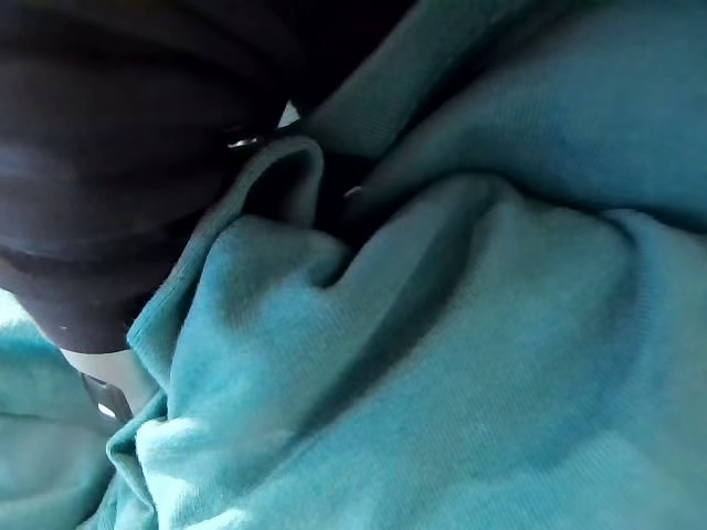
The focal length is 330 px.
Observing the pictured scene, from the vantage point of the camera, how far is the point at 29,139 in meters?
0.088

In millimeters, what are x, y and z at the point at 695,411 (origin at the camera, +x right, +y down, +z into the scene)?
(54, 21, 50)

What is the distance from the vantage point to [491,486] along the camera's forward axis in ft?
0.193

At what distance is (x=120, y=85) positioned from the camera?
0.287 ft

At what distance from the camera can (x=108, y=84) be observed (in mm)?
87

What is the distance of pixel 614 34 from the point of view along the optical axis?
6.8 centimetres

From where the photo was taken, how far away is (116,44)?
0.085 meters

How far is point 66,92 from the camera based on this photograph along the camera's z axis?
0.275 feet

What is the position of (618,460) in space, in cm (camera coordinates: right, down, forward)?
(4.2, 2.8, 5.1)

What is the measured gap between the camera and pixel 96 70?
85 millimetres

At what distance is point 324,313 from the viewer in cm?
6.3
